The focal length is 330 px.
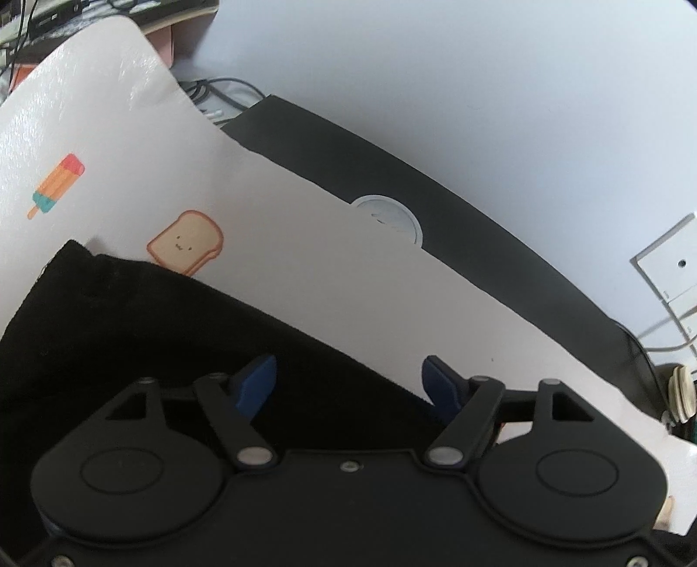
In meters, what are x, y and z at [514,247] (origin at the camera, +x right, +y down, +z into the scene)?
(0.122, -0.028, 0.218)

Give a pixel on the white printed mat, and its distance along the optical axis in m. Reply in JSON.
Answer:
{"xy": [304, 271], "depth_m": 0.151}

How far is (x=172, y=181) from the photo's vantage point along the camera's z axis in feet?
0.489

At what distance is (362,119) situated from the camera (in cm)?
26.6

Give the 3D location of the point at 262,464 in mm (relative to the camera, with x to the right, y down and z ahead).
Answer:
(-17, 36, 56)

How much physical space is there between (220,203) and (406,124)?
183 mm

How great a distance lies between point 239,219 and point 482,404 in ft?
0.436

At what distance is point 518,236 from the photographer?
27.6cm

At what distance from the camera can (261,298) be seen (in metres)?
0.138

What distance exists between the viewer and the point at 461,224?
0.682 ft

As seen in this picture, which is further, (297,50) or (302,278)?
(297,50)

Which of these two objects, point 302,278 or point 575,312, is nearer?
point 302,278

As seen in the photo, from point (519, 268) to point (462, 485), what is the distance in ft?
0.639

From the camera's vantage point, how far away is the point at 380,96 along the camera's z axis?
24.9 centimetres

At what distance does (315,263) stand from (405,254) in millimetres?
51

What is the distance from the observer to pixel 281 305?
140mm

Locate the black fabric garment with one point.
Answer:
[130, 331]

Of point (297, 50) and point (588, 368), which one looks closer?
point (588, 368)

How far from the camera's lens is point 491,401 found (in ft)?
0.267
